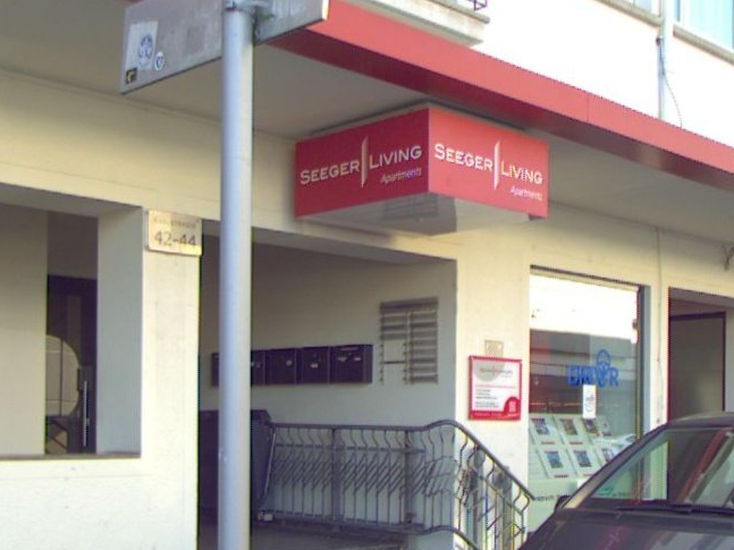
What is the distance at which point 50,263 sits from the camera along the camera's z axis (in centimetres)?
872

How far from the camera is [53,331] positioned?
346 inches

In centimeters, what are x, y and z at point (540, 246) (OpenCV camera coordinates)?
(149, -22, 1000)

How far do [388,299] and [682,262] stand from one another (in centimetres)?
370

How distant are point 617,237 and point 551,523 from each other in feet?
19.4

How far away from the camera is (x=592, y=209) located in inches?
418

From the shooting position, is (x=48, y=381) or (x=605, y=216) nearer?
(x=48, y=381)

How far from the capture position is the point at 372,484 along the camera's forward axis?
9618 mm

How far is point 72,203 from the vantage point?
7014 mm

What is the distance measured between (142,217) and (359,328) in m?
3.29

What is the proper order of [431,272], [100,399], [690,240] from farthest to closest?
[690,240], [431,272], [100,399]

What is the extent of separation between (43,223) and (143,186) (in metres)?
2.06

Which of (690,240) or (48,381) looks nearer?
(48,381)

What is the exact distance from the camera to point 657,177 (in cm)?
952

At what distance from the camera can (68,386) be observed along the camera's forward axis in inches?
348

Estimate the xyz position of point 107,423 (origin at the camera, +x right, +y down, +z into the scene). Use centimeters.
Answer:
(-168, 91, 711)

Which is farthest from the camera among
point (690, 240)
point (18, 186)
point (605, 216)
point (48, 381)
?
point (690, 240)

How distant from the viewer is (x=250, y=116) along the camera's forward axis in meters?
2.85

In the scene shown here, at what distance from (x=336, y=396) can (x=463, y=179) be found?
3456 mm

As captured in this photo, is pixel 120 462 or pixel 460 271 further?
pixel 460 271

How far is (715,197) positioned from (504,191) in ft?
12.2

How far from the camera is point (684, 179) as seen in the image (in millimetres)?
9638

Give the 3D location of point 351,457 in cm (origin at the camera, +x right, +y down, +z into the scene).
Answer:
(-14, 154, 977)
